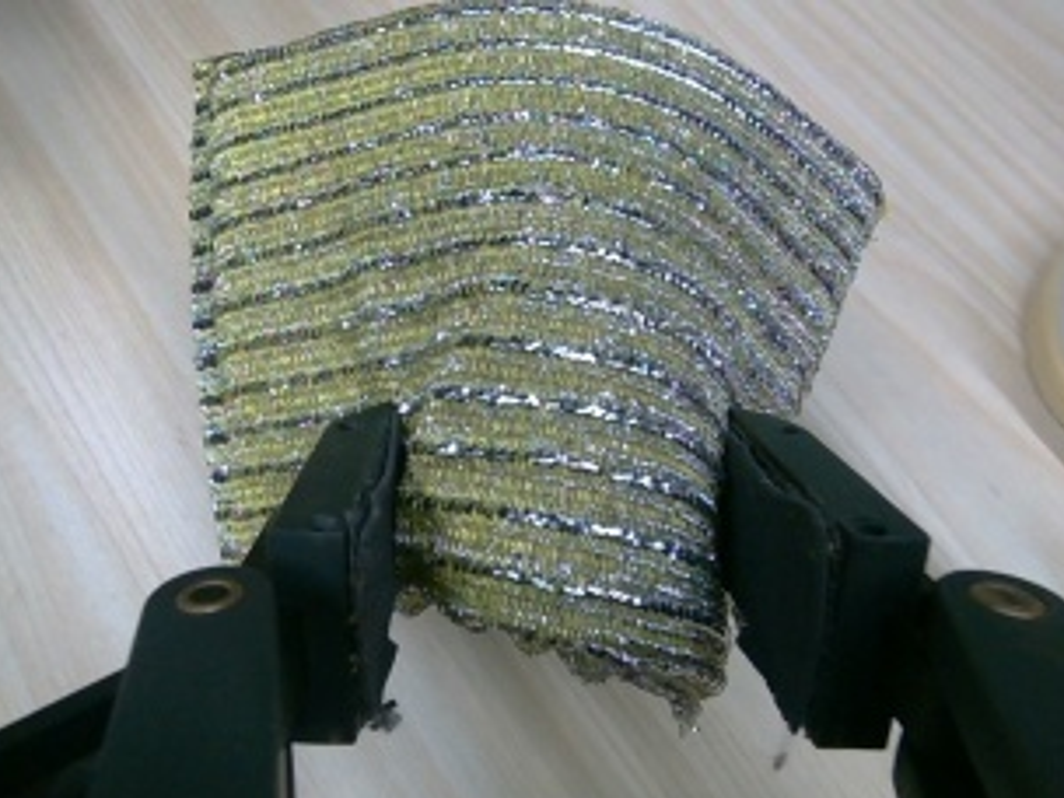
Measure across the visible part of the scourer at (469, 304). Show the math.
Physical size ≈ 9.6 cm
Endpoints: (191, 213), (790, 409)
Size in pixels = √((790 - 191)² + (409 - 213)²) = 630 px
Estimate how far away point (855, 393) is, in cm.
17.7
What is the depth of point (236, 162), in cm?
11.8
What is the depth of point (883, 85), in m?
0.201
